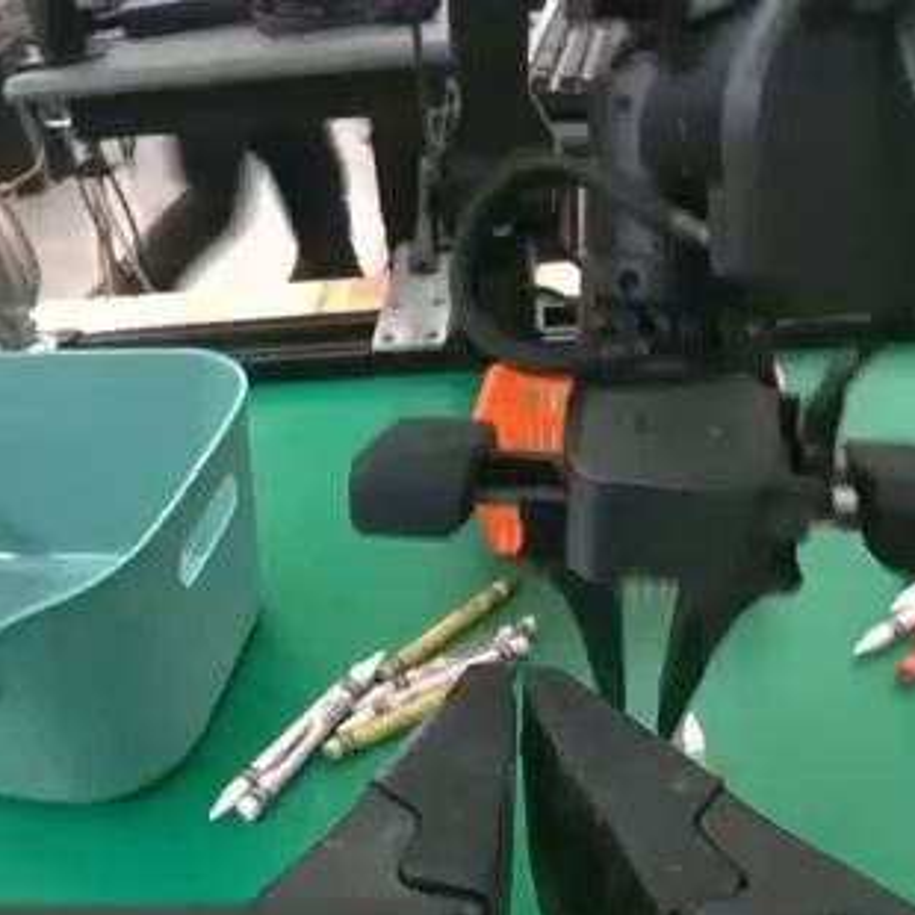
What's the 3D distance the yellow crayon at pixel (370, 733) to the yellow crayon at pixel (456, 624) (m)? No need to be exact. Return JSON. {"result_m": 0.07}
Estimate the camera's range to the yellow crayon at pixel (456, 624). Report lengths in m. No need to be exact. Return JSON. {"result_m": 0.44}
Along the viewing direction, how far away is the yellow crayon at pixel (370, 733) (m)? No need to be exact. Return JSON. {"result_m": 0.39}
